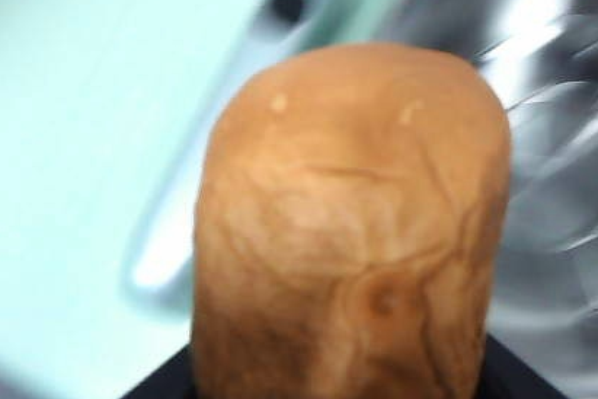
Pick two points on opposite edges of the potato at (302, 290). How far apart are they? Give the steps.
Actual size ≈ 4.2 cm
Edges: (195, 287), (490, 297)
Size in the image = √((490 - 195)² + (297 - 287)²) = 295 px
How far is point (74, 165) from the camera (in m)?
0.272
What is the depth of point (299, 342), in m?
0.086
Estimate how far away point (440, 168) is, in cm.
8.6
